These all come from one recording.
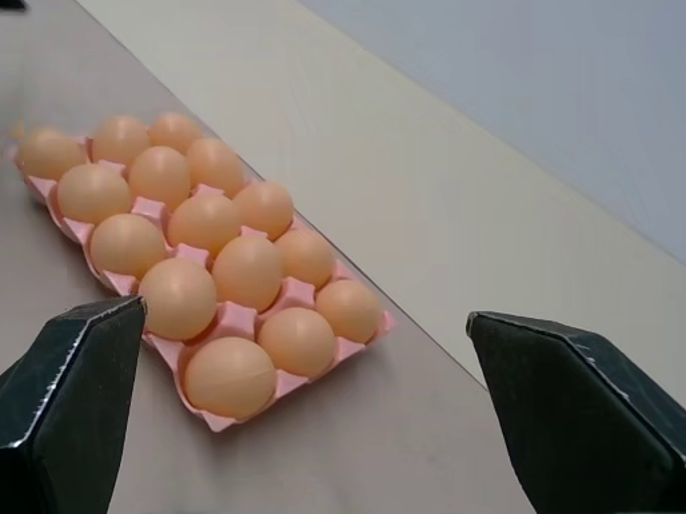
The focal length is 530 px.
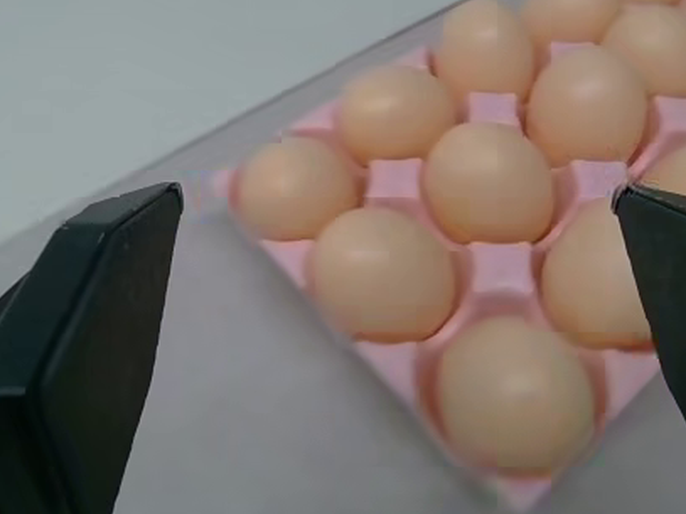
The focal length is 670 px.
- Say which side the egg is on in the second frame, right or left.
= right
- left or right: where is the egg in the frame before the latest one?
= left
